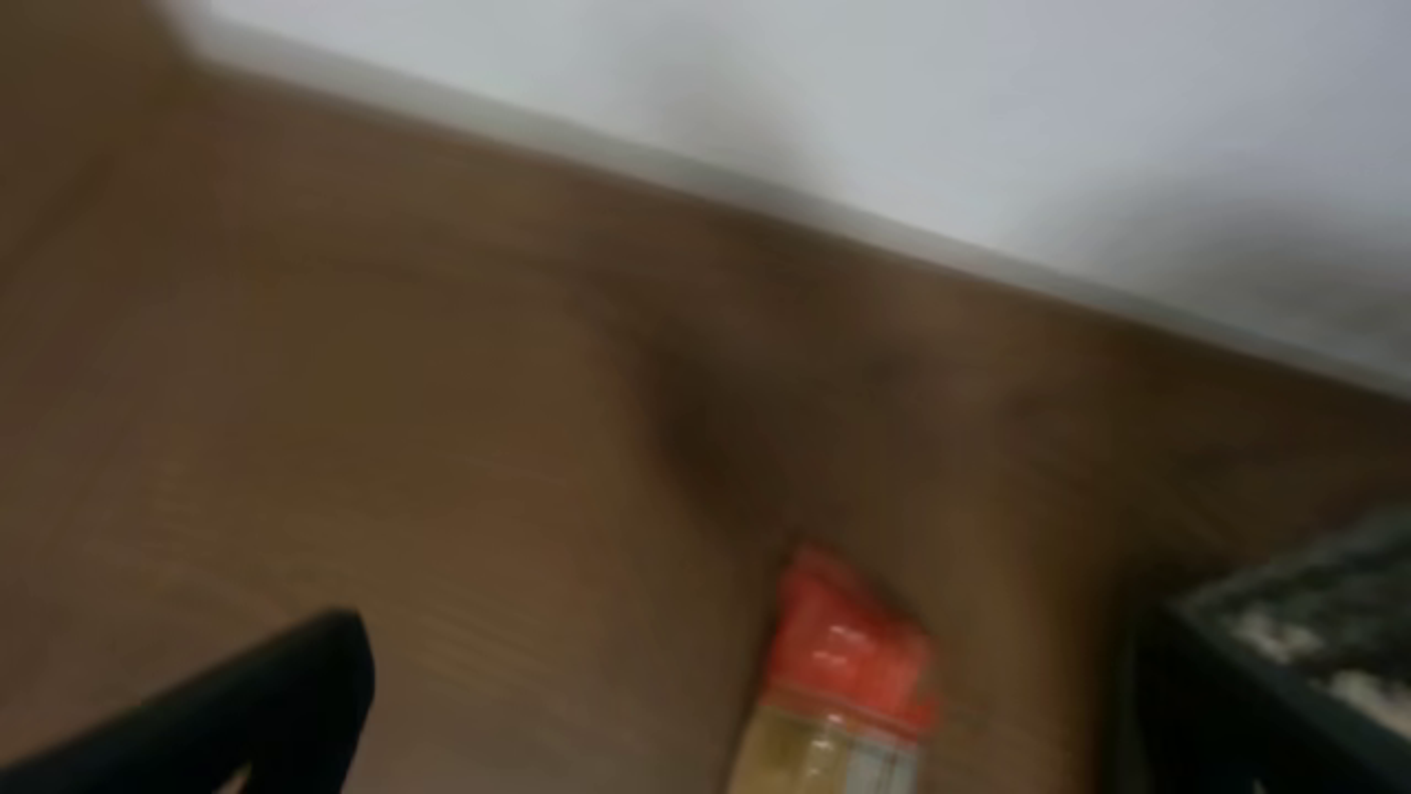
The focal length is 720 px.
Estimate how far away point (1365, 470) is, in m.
0.446
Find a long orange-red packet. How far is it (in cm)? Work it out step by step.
Pixel: (845, 709)
Opposite edges: (765, 668), (934, 711)
Span in the image = √((934 − 765)² + (711 − 668)²) = 174 px
True span ≈ 8.3 cm
Distance from the camera = focal length × true span / span in the image = 720 × 8.3 / 174 = 34.3 cm
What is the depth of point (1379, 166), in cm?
35.2
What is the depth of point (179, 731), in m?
0.065
